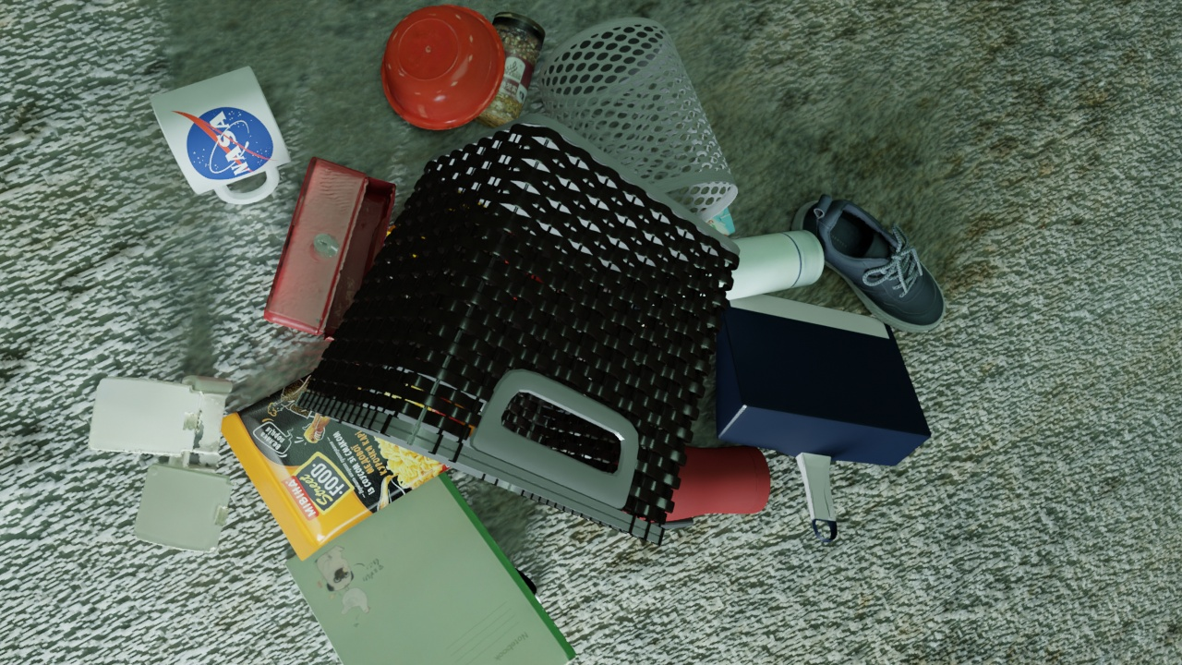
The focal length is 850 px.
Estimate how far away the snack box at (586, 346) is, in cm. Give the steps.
Edges: (589, 294), (586, 394)
Real size: about 10.6 cm
Size in the image = sqrt((589 - 586)^2 + (394 - 294)^2) = 100 px
Distance from the camera = focal length * real size / size in the image = 850 * 10.6 / 100 = 90.1 cm
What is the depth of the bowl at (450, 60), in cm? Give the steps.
Edges: (444, 4), (444, 130)
Real size: about 12.3 cm
Size in the image = 130 - 4 = 126 px
Distance from the camera = focal length * real size / size in the image = 850 * 12.3 / 126 = 83.0 cm
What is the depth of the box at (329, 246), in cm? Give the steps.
Edges: (358, 170), (308, 334)
Real size: about 16.1 cm
Size in the image = sqrt((358 - 308)^2 + (334 - 170)^2) = 171 px
Distance from the camera = focal length * real size / size in the image = 850 * 16.1 / 171 = 80.0 cm
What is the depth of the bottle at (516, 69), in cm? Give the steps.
Edges: (518, 13), (501, 125)
Real size: about 11.6 cm
Size in the image = sqrt((518 - 501)^2 + (125 - 13)^2) = 113 px
Distance from the camera = focal length * real size / size in the image = 850 * 11.6 / 113 = 87.3 cm
